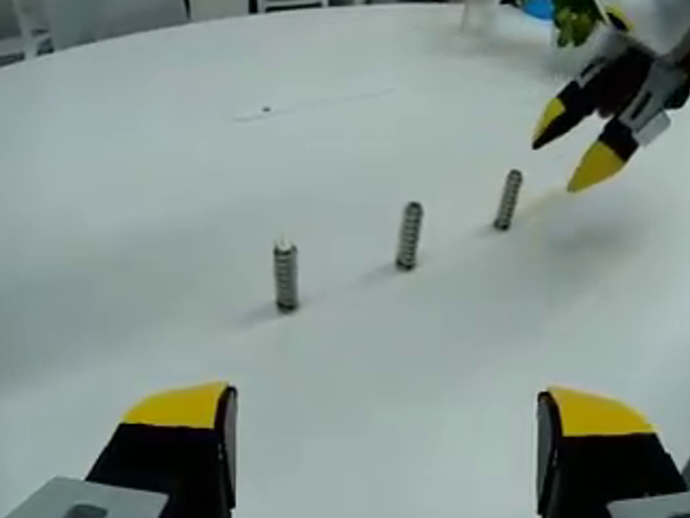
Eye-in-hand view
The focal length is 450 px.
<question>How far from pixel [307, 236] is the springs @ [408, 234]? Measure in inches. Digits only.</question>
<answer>3.7</answer>
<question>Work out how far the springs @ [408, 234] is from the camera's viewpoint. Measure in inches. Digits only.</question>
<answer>13.0</answer>
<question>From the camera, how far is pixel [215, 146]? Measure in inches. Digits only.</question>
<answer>19.5</answer>
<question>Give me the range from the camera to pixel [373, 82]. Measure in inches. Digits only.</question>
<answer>26.4</answer>
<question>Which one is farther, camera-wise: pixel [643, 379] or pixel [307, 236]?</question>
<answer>pixel [307, 236]</answer>
